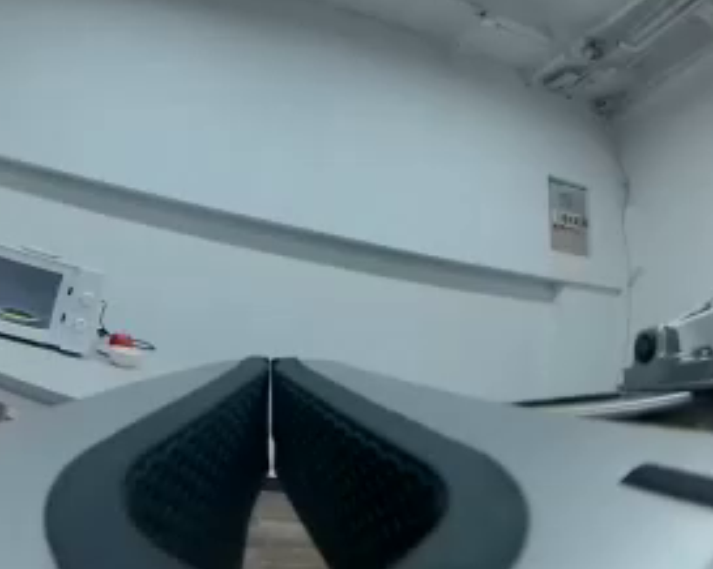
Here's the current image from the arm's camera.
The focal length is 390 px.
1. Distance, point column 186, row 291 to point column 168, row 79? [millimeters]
~1246 mm
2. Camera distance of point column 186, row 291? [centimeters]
~203.1 cm
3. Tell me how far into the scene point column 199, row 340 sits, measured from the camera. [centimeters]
~205.4 cm
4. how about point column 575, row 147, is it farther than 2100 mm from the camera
yep
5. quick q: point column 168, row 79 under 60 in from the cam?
nope
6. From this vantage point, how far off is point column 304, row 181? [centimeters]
~218.0 cm
